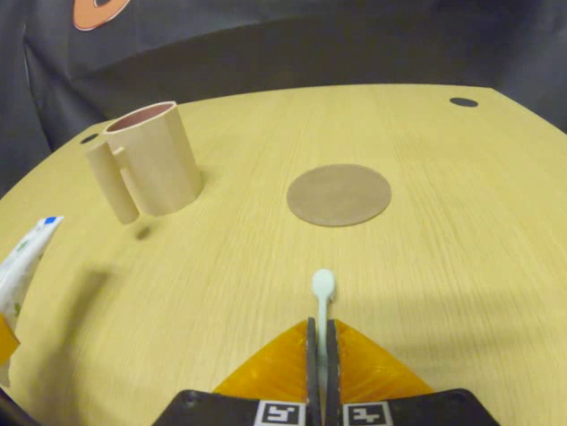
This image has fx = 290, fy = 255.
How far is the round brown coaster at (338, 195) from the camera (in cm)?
26.2
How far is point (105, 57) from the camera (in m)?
0.516
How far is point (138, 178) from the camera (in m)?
0.212
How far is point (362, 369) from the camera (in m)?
0.094
